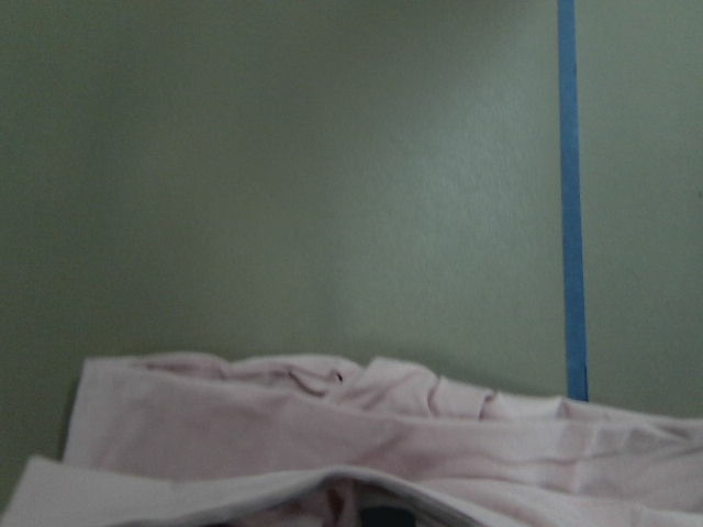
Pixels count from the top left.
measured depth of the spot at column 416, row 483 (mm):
182
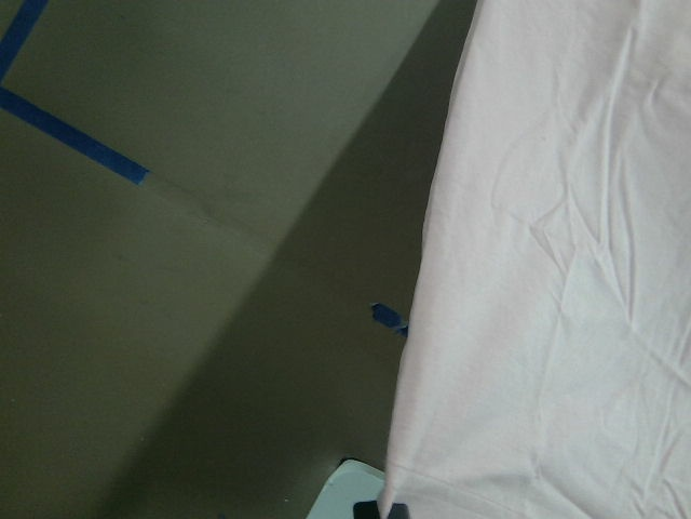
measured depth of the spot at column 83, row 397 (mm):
280
